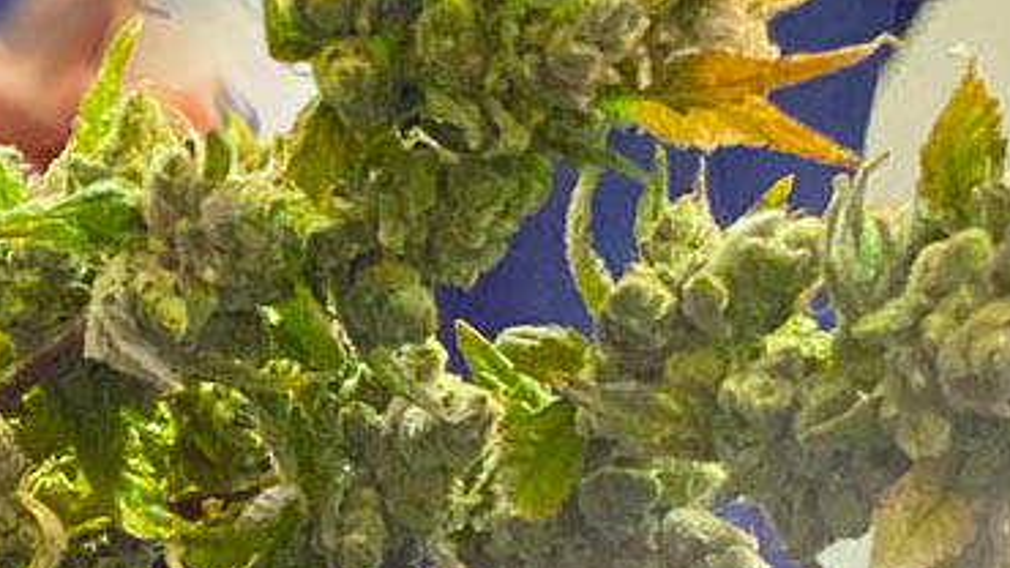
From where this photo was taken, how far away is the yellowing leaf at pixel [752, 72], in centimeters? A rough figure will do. Approx. 46 cm.
